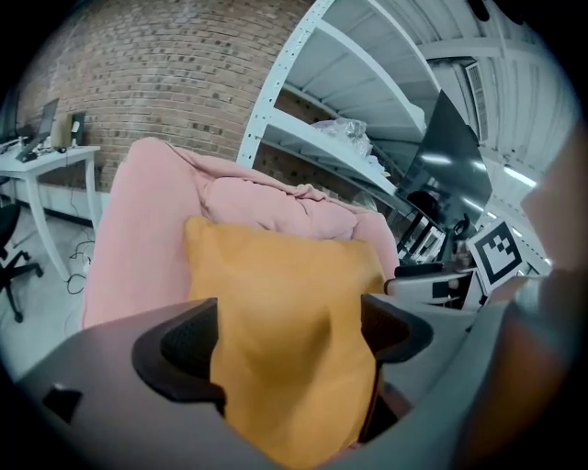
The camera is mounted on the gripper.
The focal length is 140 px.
(1) What depth does the camera see pixel 343,123 at? In centimeters, please. No need to be exact. Answer in a sentence.
Solution: It's 46 centimetres away.
(2) What depth does the camera see pixel 297,164 at? In centimeters, please. No need to be exact. Answer in a sentence.
Solution: It's 106 centimetres away.
(3) What depth does the camera see pixel 286,162 at? In centimeters, please. No need to be exact. Answer in a sentence.
Solution: It's 102 centimetres away.
(4) What depth does the camera see pixel 251,122 at? In centimeters, please. No need to be exact. Answer in a sentence.
Solution: It's 33 centimetres away.
